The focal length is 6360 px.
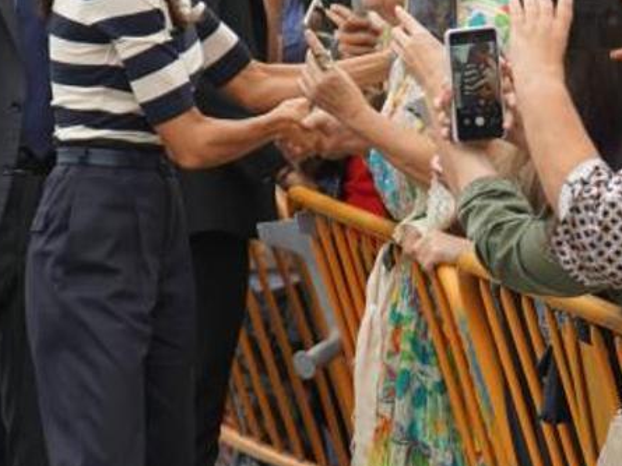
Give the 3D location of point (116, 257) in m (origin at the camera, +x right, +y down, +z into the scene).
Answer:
(-0.42, 0.05, 13.70)

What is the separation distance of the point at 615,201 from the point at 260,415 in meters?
6.35

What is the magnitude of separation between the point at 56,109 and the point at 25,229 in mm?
1225

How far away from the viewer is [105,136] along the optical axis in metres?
13.8

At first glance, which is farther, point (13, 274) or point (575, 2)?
point (13, 274)

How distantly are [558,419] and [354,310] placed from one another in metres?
3.59

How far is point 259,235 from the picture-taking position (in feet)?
51.6

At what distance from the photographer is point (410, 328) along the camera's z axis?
14.0 meters

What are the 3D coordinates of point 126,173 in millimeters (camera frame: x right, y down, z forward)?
(-402, -129, 13847)

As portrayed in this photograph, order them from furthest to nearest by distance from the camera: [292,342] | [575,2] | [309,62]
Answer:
[292,342], [309,62], [575,2]

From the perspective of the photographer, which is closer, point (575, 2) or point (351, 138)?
point (575, 2)

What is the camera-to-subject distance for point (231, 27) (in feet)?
53.1

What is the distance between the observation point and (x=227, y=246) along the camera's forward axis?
1593 centimetres

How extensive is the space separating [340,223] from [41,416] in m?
0.91

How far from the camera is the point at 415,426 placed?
46.4 feet

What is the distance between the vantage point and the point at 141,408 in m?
13.8

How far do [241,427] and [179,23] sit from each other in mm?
3526

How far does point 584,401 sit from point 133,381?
2.41 metres

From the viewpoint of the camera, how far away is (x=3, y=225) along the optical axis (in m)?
15.0

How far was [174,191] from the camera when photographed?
554 inches

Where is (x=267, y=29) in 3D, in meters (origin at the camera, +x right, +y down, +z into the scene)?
(-0.11, -0.53, 16.57)

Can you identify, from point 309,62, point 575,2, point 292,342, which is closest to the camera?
point 575,2

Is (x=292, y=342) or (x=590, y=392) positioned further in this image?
(x=292, y=342)
